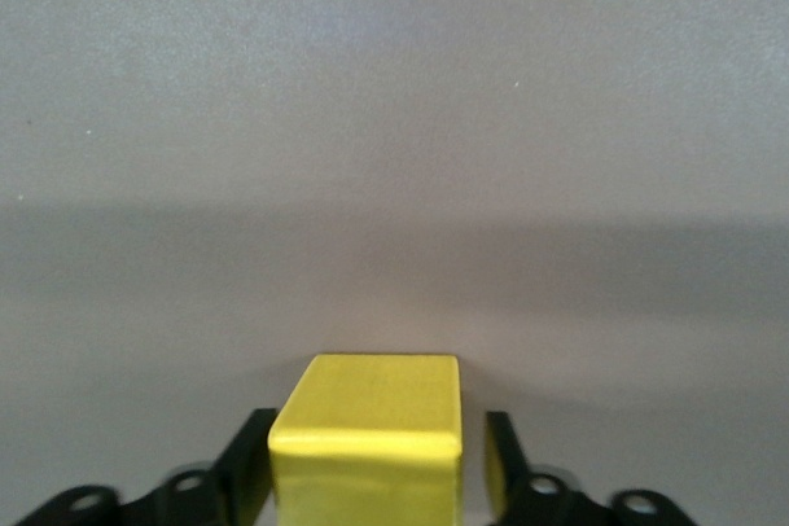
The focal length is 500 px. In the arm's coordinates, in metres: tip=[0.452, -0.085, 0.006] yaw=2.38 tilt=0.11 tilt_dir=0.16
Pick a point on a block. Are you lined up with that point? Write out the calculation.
Block: at (368, 457)
Spot straight below the gripper: (384, 435)
Gap right in the picture ≈ 0.000 m
Gap up in the picture ≈ 0.017 m (measured in the arm's xy plane; from this camera angle, the point appears below the landing spot)
Picture right, in the arm's axes = (cos(yaw), sin(yaw)) = (cos(2.38), sin(2.38)) = (-0.724, 0.690)
Picture up, in the arm's axes = (-sin(yaw), cos(yaw)) = (-0.690, -0.724)
Move = gap right × picture right + gap up × picture up = 0.000 × (-0.724, 0.690) + 0.017 × (-0.690, -0.724) = (-0.012, -0.012) m
Target = tip + move = (0.452, -0.085) + (-0.012, -0.012) = (0.440, -0.097) m
Length of the move = √((-0.012)² + (-0.012)²) = 0.017 m
Lined up (within 0.02 m)? 0.017 < 0.02, so yes
